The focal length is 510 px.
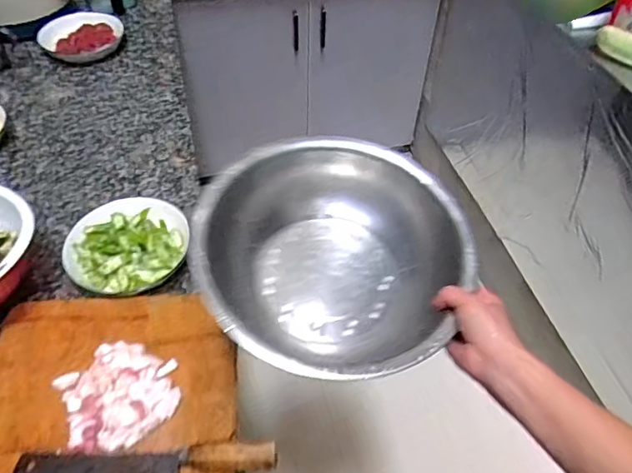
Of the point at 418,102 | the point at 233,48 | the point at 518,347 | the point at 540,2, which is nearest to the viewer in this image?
the point at 518,347

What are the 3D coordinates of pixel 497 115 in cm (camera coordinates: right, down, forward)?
(48.6, -32.5, 137.8)

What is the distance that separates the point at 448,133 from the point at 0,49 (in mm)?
1224

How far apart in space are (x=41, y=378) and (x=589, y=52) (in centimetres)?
112.9

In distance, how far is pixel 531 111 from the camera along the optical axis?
1.24 m

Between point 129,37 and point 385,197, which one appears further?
point 129,37

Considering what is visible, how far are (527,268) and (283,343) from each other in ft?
3.37

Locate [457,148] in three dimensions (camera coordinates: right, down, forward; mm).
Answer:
(445, -277, 1618)

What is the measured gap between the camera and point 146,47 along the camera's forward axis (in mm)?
1085

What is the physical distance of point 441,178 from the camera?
1.79 m

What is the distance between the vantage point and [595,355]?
1.16 meters

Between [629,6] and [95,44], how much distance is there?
1081 mm

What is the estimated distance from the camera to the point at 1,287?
0.62m

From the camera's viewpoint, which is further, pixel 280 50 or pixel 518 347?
pixel 280 50

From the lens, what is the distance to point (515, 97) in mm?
1286

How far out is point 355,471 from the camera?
1237 mm

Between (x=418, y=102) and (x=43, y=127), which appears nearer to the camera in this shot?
(x=43, y=127)

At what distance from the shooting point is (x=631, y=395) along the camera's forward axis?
109.5cm

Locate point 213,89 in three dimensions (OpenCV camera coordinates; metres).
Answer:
(-0.311, -0.448, 1.565)

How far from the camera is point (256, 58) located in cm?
153.7

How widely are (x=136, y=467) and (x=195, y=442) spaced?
6.3 cm

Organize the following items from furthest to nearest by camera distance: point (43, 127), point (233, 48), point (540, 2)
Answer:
1. point (233, 48)
2. point (540, 2)
3. point (43, 127)

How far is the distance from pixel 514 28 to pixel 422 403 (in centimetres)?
96.7
